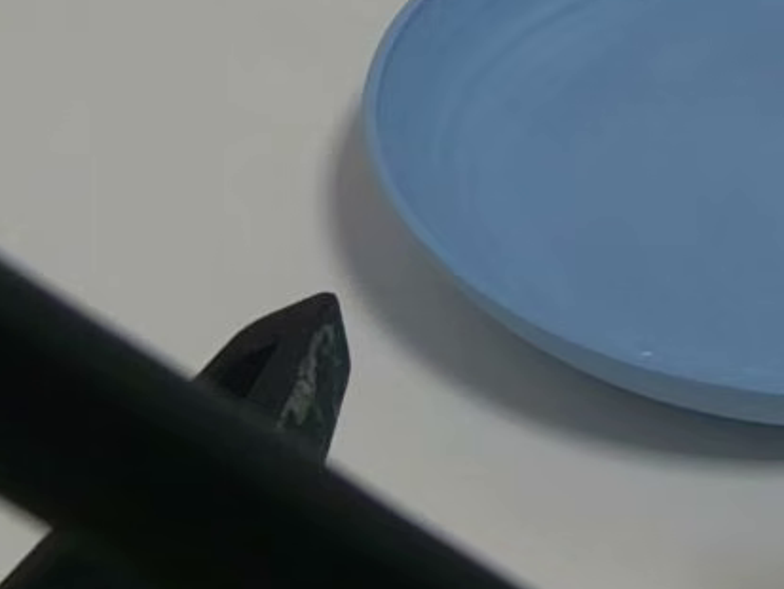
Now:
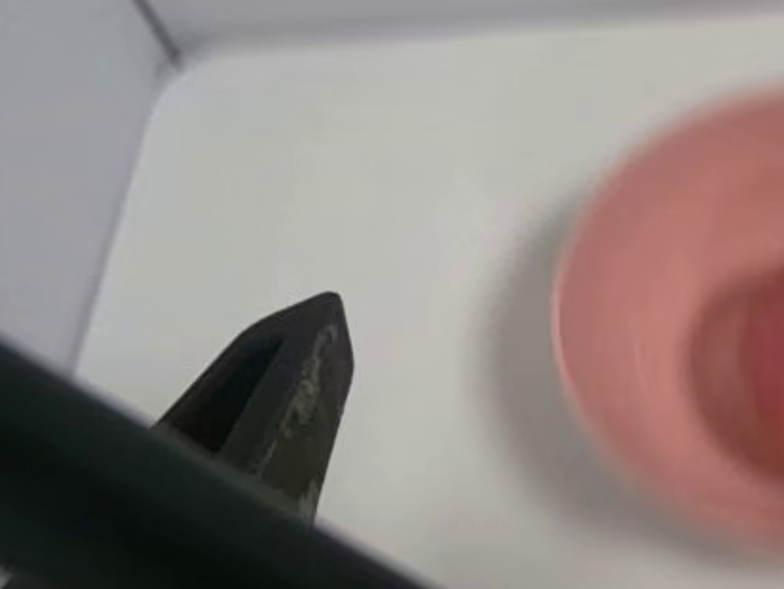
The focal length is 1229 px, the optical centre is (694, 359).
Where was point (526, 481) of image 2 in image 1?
out of view
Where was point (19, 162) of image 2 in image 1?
out of view
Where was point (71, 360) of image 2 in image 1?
out of view
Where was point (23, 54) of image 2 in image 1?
out of view
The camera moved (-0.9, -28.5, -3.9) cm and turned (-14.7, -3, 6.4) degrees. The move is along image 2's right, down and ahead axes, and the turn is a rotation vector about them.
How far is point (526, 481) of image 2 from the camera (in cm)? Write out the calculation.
Same point in image 1: out of view, so can't triangulate
Depth ≈ 39.3 cm
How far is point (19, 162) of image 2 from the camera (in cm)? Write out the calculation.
Same point in image 1: out of view, so can't triangulate
Depth ≈ 41.9 cm
